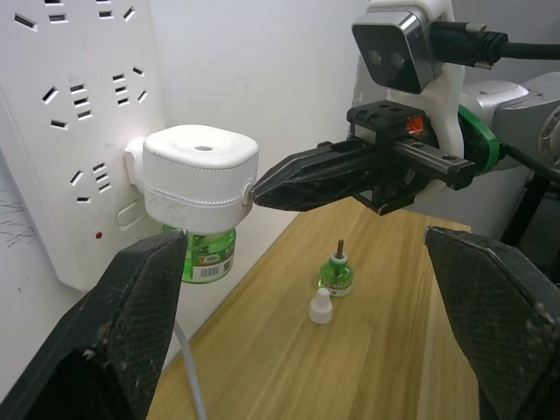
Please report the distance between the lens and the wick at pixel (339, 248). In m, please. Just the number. 0.423
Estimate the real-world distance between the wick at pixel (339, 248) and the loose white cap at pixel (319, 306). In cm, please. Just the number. 7.3
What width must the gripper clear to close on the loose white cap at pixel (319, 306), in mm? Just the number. 26
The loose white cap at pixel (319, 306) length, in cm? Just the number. 4.3
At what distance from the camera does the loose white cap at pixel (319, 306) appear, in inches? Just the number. 15.8
